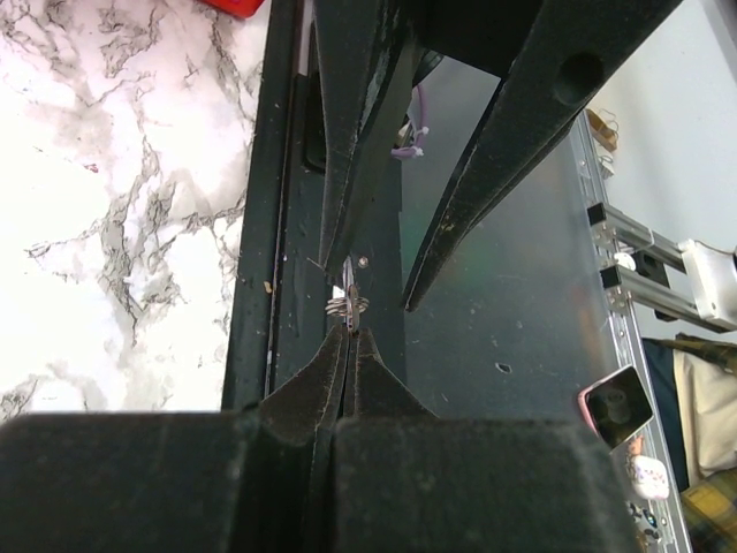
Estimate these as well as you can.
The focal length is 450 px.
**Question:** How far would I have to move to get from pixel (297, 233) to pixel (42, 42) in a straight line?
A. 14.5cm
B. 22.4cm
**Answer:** B

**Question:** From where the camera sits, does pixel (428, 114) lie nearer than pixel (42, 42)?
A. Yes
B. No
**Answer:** B

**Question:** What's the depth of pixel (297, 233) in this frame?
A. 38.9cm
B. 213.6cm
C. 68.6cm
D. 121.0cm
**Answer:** A

